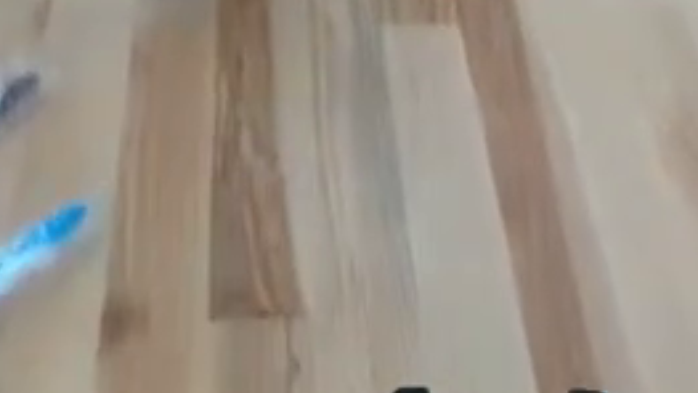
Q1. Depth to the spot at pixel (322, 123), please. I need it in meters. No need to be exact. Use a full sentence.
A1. Judging by eye, the spot at pixel (322, 123) is 0.43 m from the camera.

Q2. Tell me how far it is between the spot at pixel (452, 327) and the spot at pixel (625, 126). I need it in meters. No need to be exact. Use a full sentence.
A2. The real-world distance between the spot at pixel (452, 327) and the spot at pixel (625, 126) is approximately 0.16 m.

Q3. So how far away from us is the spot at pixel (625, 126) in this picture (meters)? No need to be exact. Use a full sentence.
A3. The spot at pixel (625, 126) is at a depth of 0.44 m.

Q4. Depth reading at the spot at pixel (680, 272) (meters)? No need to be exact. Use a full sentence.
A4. The spot at pixel (680, 272) lies at roughly 0.38 m from the camera.

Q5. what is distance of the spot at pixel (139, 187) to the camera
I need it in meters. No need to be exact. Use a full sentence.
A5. From the viewpoint of this photo, the spot at pixel (139, 187) is 0.40 m away.

